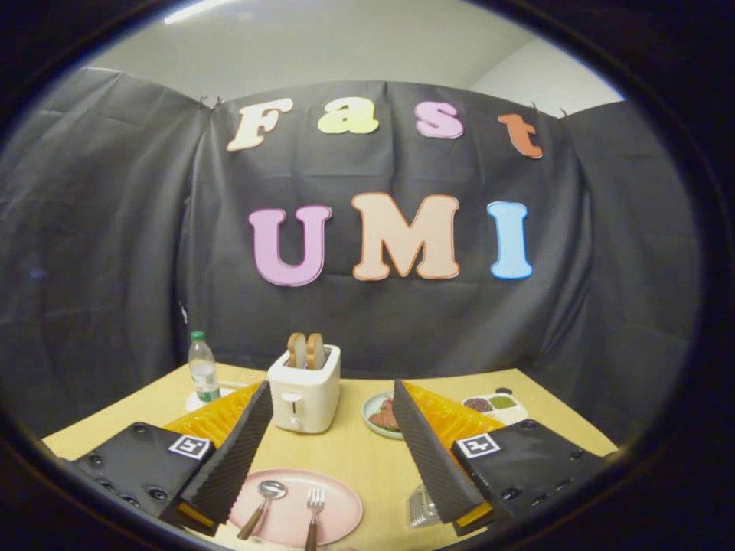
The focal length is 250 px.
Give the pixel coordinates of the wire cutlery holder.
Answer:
(423, 509)

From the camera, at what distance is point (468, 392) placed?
1.979 ft

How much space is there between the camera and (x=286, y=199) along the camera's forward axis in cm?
80.4

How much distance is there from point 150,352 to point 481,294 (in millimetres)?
1213

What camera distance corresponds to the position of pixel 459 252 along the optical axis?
77.9cm

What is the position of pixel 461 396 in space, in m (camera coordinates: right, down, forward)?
(0.271, 0.375, 0.586)

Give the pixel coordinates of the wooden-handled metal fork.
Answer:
[315,507]

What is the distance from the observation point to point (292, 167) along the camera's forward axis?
0.80 meters

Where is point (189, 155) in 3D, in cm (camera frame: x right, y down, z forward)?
(-74.3, -61.5, 75.7)

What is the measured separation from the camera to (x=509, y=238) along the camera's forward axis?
0.77m

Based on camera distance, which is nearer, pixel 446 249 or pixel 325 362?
pixel 325 362

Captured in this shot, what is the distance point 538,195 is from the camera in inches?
29.99

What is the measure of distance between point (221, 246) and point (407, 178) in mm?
719

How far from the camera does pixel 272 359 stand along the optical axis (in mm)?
806

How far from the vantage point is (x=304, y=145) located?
79.9 centimetres

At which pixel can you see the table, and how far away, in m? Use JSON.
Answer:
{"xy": [347, 451], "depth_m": 0.368}

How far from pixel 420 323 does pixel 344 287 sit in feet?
0.92

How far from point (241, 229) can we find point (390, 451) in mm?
891

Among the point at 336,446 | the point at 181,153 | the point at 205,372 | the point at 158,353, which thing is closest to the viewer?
the point at 336,446

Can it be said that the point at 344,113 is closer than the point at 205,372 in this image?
No
